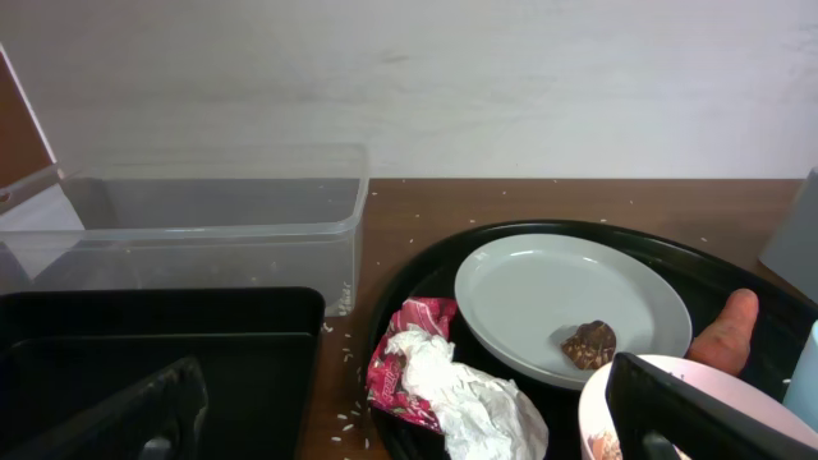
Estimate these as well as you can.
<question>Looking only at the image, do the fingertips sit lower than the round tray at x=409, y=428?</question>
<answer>No.</answer>
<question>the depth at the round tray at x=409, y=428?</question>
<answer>Judging by eye, the round tray at x=409, y=428 is 25.8 cm from the camera.</answer>
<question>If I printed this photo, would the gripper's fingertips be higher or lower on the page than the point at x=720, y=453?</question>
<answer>In the photo, the gripper's fingertips appear higher than the point at x=720, y=453.</answer>
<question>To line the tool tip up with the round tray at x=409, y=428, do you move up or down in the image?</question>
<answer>Aiming the end effector at the round tray at x=409, y=428 requires, in the camera image, a move down.</answer>
